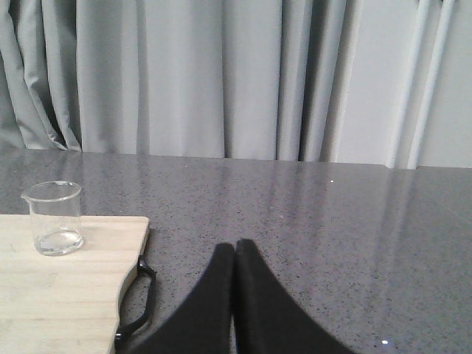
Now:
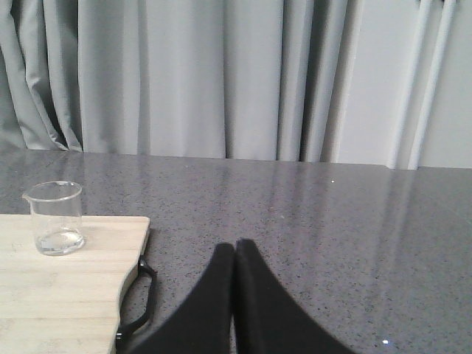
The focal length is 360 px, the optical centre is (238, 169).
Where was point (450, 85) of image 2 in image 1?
[450, 85]
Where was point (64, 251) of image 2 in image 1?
[63, 252]
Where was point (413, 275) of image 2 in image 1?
[412, 275]
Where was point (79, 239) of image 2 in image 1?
[78, 239]
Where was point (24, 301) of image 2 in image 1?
[23, 302]
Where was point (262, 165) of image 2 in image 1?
[261, 165]
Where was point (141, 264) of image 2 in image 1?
[141, 264]
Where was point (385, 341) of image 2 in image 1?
[384, 342]
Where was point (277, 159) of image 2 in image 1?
[277, 159]
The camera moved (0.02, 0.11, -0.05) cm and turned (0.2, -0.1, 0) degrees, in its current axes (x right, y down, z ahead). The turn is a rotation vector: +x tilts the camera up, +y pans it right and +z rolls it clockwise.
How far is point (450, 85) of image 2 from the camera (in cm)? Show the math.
In image 1: (450, 85)
Lens distortion: small
With the camera's turn undone = (450, 85) rotated by (-0.2, 0.1, 0) degrees = (451, 86)
Shift in x = 451 - 450 = 1 px, too small to triangulate
Estimated depth ≈ 74.7 cm
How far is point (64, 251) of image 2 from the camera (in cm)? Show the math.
In image 1: (63, 252)
Lens distortion: small
With the camera's turn undone = (63, 252) rotated by (-0.2, 0.1, 0) degrees = (64, 253)
Shift in y = 253 - 251 = 2 px, too small to triangulate
Estimated depth ≈ 36.1 cm
